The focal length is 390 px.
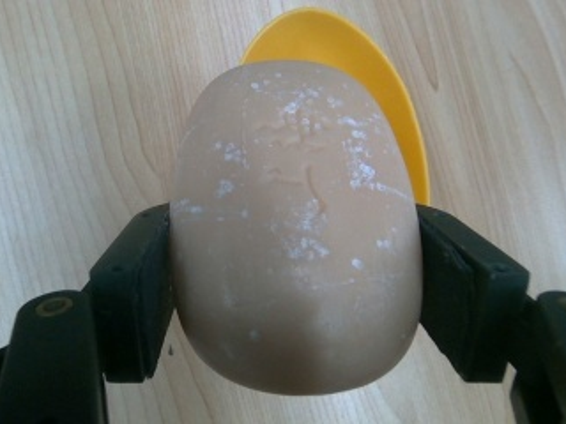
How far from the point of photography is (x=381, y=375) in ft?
0.263

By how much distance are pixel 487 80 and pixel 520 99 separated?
0.021 metres

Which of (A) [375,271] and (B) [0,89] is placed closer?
(A) [375,271]

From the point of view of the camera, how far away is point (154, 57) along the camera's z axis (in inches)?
7.51

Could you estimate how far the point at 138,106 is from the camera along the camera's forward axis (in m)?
0.188

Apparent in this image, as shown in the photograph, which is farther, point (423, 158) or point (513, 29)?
point (513, 29)

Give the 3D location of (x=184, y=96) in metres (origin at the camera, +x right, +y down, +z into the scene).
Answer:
(-0.050, -0.058, 0.191)

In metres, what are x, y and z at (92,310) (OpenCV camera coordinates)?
(-0.033, 0.017, 0.064)

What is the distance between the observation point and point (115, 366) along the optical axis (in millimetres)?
69

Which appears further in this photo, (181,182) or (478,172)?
(478,172)

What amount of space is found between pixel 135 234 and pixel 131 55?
0.146 metres

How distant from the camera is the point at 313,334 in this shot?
0.233 ft

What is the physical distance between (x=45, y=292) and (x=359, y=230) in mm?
170

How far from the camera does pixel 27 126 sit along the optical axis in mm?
180

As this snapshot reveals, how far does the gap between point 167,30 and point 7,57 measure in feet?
0.261

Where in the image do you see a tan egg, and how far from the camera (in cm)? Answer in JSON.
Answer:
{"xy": [296, 230], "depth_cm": 7.2}

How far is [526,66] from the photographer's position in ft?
0.709

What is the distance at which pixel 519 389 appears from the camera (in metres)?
0.069
